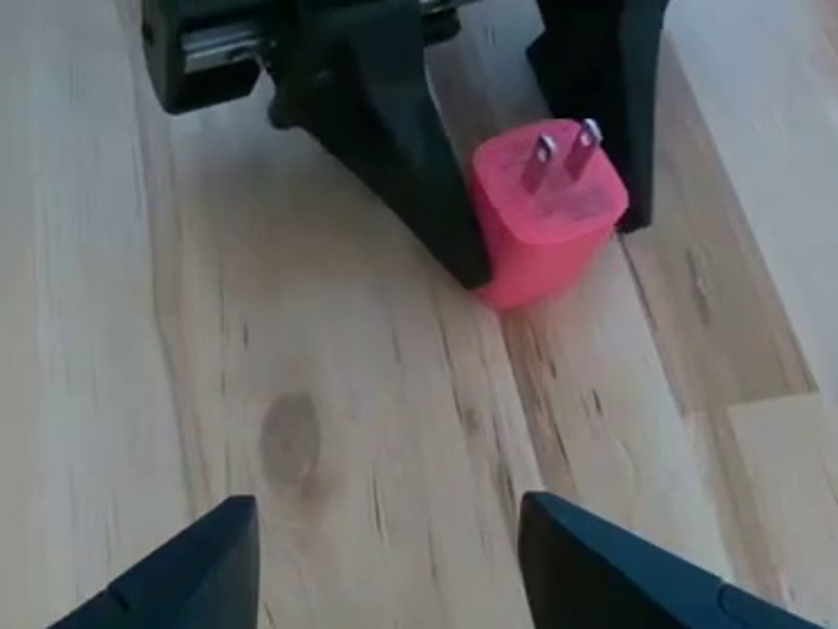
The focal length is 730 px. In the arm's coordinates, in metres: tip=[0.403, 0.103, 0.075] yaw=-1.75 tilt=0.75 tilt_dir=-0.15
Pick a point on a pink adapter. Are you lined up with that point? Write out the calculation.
Pink adapter: pixel (545, 207)
Where the gripper would land if lowered straight down: (385, 591)
Gap right in the picture ≈ 0.041 m
Gap up in the picture ≈ 0.090 m
Picture right, in the arm's axes = (cos(yaw), sin(yaw)) = (cos(-1.75), sin(-1.75)) = (-0.178, -0.984)
Picture up, in the arm's axes = (-sin(yaw), cos(yaw)) = (0.984, -0.178)
Move = gap right × picture right + gap up × picture up = 0.041 × (-0.178, -0.984) + 0.090 × (0.984, -0.178) = (0.081, -0.056) m
Target = tip + move = (0.403, 0.103) + (0.081, -0.056) = (0.484, 0.047) m
Length of the move = √(0.081² + (-0.056)²) = 0.098 m
Lined up (within 0.02 m)? 0.098 ≥ 0.02, so no
